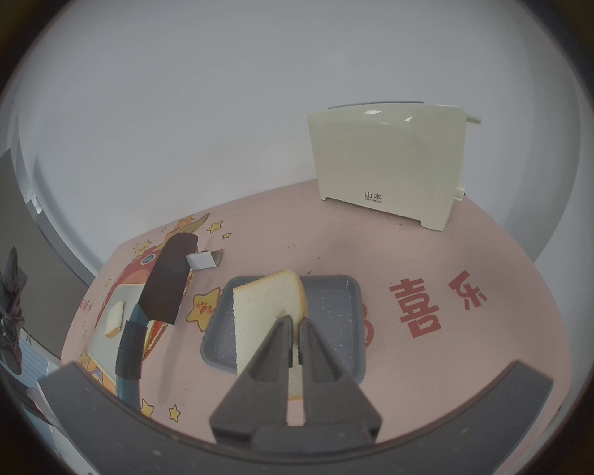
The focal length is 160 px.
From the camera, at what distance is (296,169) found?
374 mm

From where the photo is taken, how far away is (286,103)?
27.5cm

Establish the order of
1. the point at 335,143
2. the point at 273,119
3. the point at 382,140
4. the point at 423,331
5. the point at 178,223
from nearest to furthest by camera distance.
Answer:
the point at 423,331, the point at 382,140, the point at 335,143, the point at 273,119, the point at 178,223

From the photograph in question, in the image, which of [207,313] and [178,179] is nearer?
[207,313]

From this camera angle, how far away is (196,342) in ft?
0.48

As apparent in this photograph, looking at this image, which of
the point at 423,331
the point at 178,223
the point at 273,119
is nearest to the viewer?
the point at 423,331

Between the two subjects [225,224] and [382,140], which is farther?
[225,224]

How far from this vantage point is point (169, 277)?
175 millimetres

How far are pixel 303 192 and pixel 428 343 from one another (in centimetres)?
33.1

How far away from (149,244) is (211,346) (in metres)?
0.43

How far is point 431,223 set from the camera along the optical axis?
0.618 feet

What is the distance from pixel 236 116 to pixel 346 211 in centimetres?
30.8

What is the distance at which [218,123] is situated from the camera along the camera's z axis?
28.8 cm

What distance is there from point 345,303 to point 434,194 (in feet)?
0.58

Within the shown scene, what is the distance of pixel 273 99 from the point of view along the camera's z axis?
268 millimetres

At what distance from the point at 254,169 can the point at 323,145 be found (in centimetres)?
19.5

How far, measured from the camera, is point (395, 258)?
0.17m

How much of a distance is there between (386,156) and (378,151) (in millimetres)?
13

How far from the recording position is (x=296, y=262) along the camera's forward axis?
20.9 cm

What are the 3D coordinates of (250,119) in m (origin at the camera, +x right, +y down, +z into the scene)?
(-0.101, -0.256, 0.292)

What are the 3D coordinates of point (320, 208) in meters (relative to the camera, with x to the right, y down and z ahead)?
(0.043, -0.055, 0.288)

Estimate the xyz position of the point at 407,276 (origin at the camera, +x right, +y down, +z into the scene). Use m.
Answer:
(0.122, 0.042, 0.154)

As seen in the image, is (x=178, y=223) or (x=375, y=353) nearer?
(x=375, y=353)
